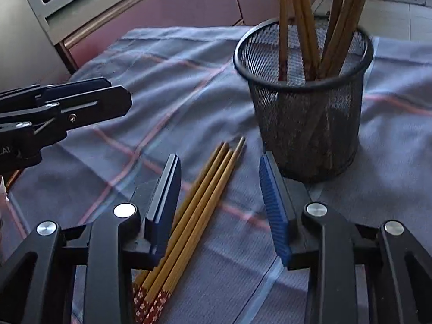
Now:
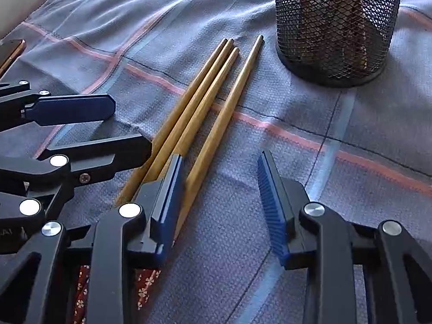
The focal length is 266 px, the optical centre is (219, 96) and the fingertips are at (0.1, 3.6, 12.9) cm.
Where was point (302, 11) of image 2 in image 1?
[278, 126]
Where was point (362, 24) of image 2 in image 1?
[327, 134]
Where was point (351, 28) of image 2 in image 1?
[317, 138]
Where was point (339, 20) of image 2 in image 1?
[306, 134]
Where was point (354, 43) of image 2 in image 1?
[320, 149]
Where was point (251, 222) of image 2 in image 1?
[234, 286]
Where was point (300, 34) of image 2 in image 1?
[278, 144]
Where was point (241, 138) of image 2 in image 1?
[229, 226]
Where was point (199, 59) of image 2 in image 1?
[202, 158]
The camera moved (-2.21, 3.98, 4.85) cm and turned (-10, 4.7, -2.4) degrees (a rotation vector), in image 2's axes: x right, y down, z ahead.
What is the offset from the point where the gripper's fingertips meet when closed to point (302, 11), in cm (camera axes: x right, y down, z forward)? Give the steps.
Same point in image 1: (278, 126)
Lens distortion: too large to triangulate
Depth by eye ≈ 13.0 cm
Right of the camera ≈ 4.4 cm
Down from the camera ≈ -4.5 cm
Offset = (right, down, depth) - fingertips = (4.4, -4.5, 13.0) - (0.1, 3.6, 12.9) = (4.3, -8.1, 0.1) cm
Between the fingers? no
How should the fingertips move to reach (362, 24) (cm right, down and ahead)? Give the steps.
Same point in image 1: (327, 134)
Lens distortion: too large to triangulate
Depth by eye ≈ 11.8 cm
Right of the camera ≈ 7.3 cm
Down from the camera ≈ -3.7 cm
Offset = (right, down, depth) - fingertips = (7.3, -3.7, 11.8) - (0.1, 3.6, 12.9) = (7.2, -7.3, -1.1) cm
Between the fingers? no
